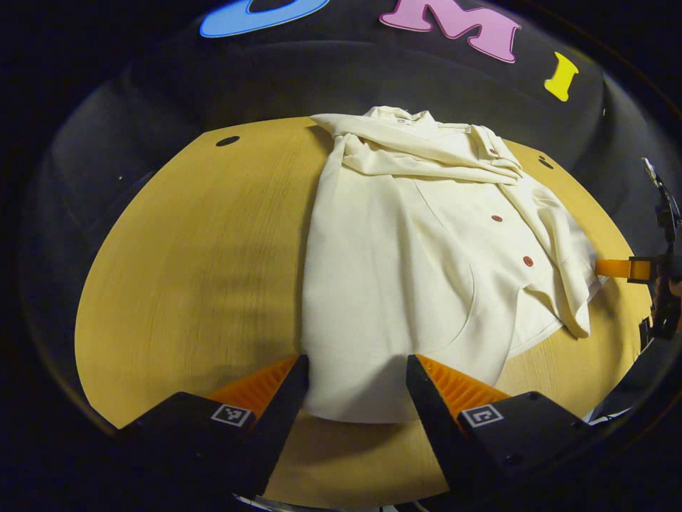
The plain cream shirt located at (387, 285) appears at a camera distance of 18.3 cm.
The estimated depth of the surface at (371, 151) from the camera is 29.9 cm.
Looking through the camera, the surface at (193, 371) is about 13.7 cm away.
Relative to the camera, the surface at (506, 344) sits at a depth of 13.9 cm.
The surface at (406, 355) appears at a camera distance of 14.6 cm.
